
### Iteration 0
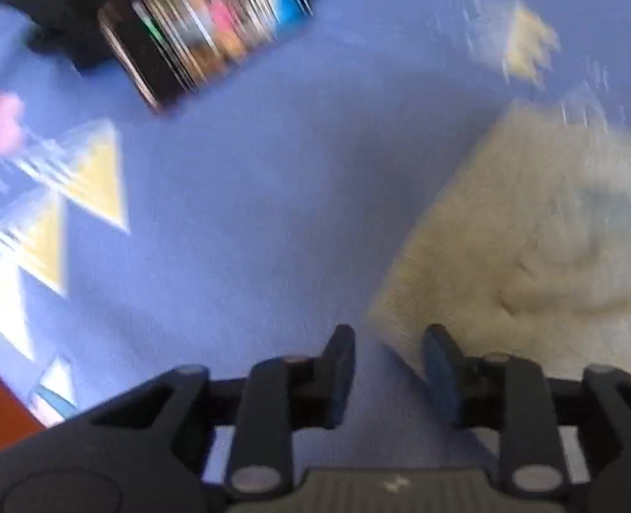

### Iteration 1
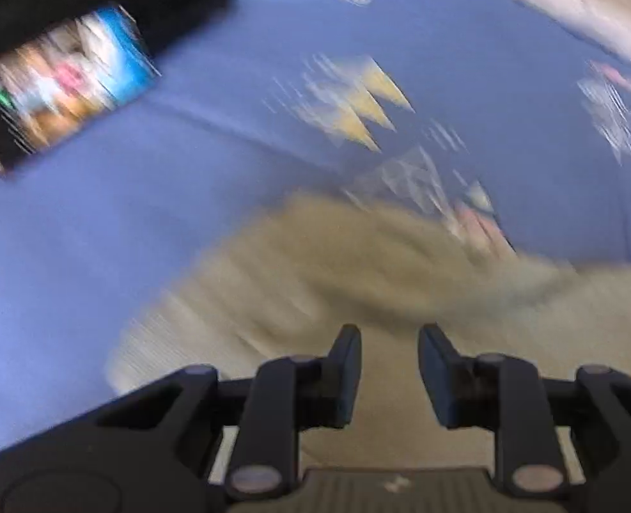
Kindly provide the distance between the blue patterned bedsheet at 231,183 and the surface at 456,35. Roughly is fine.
Around 40 centimetres.
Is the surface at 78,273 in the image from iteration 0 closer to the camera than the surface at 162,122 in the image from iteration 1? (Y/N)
Y.
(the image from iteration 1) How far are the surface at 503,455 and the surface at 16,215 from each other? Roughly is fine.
Around 29 centimetres.
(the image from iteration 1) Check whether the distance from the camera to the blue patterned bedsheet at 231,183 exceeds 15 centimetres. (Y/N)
Y.
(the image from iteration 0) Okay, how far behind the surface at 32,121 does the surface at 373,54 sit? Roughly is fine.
Around 6 centimetres.
